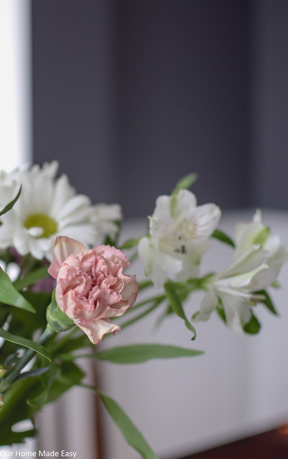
[request] Please compute the straight-line distance between the white alstroemeria flower at (x=177, y=237) and the pink carnation at (x=92, y=285). (Unit: centimetres)
[reply] 11.9 cm
[request] How much is the width of the pink carnation? (Unit: centimetres)
[reply] 5.0 cm
[request] Please tell me the depth of the long narrow leaf at (x=140, y=353) as seen from the camera. (Unit: centimetres)
[reply] 43.6 cm
[request] Set the gripper width for the long narrow leaf at (x=140, y=353): how wide is it? (Unit: centimetres)
[reply] 1.3 cm
[request] Work out how long the long narrow leaf at (x=140, y=353) is. (Unit: centimetres)
[reply] 9.3 cm
[request] Give me the longest visible dimension of the white alstroemeria flower at (x=177, y=237). (Unit: centimetres)
[reply] 5.9 cm
[request] whats closer to the camera the white alstroemeria flower at (x=177, y=237) or the carnation petal at (x=98, y=329)
[reply] the carnation petal
